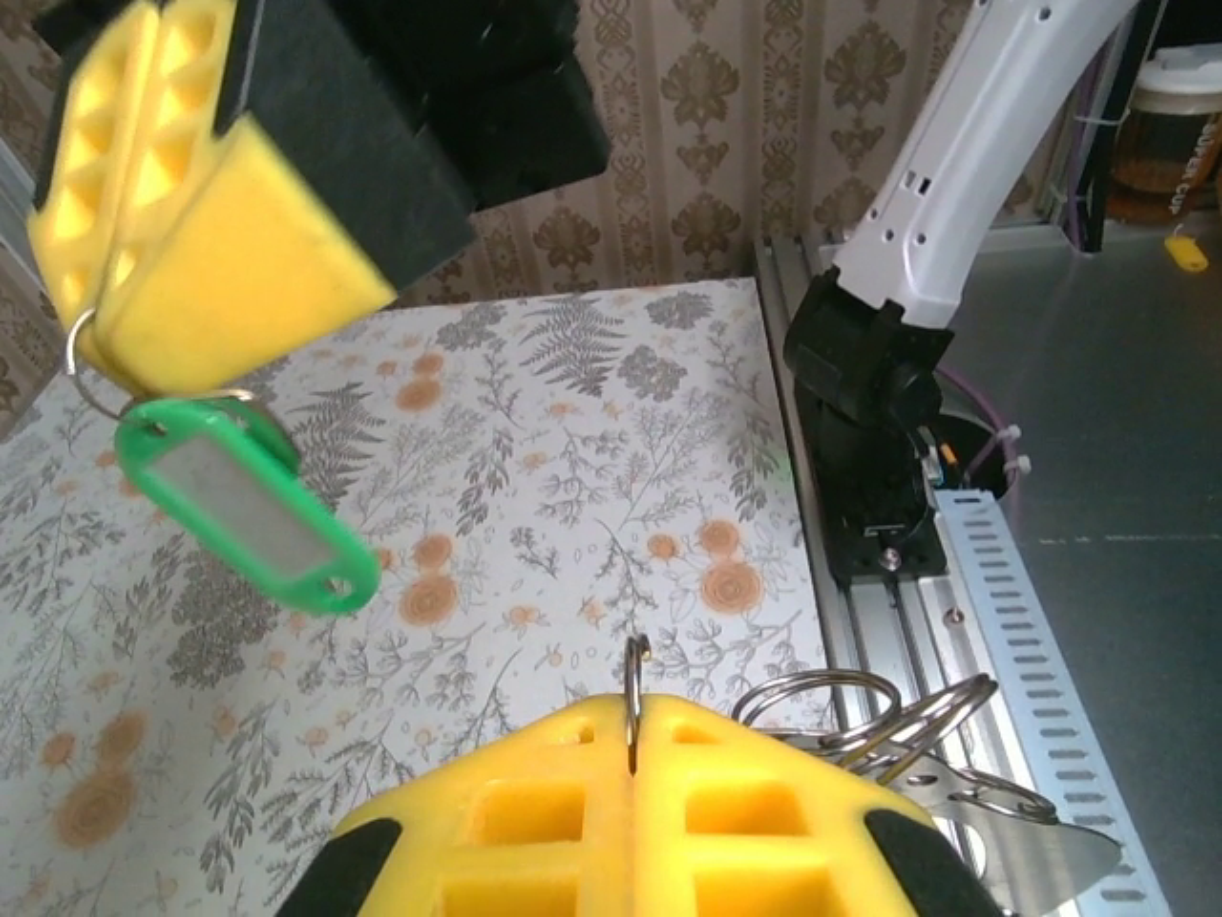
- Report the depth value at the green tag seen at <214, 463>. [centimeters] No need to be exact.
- 11 centimeters.
